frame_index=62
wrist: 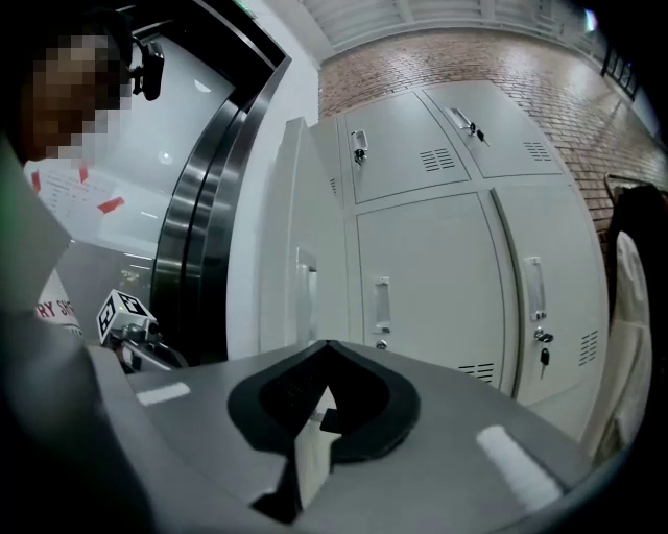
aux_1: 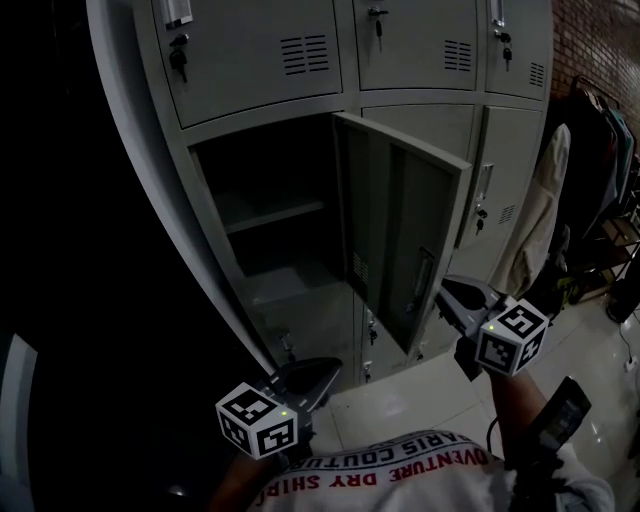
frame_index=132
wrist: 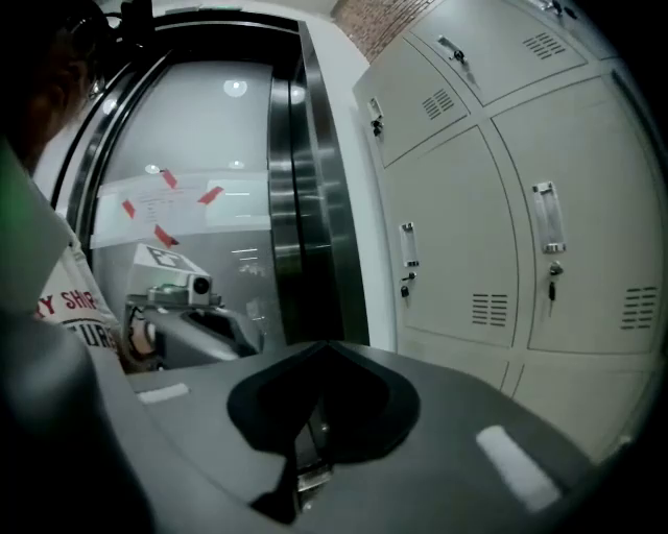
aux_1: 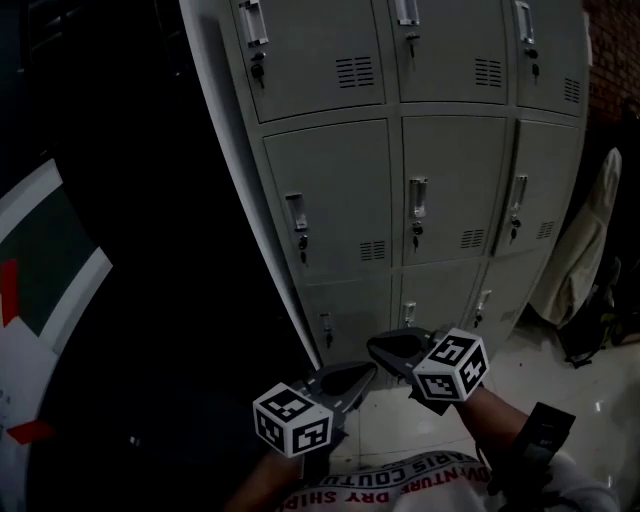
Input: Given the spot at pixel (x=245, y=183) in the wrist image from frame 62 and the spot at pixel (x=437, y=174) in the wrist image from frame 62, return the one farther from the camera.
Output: The spot at pixel (x=245, y=183) in the wrist image from frame 62.
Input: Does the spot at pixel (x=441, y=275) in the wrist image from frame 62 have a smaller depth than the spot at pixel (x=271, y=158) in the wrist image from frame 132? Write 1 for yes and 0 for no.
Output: 1
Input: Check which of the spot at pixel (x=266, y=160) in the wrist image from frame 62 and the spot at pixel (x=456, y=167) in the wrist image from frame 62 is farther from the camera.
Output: The spot at pixel (x=266, y=160) in the wrist image from frame 62.
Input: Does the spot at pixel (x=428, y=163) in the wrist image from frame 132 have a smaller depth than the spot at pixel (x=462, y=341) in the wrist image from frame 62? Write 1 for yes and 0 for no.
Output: 0
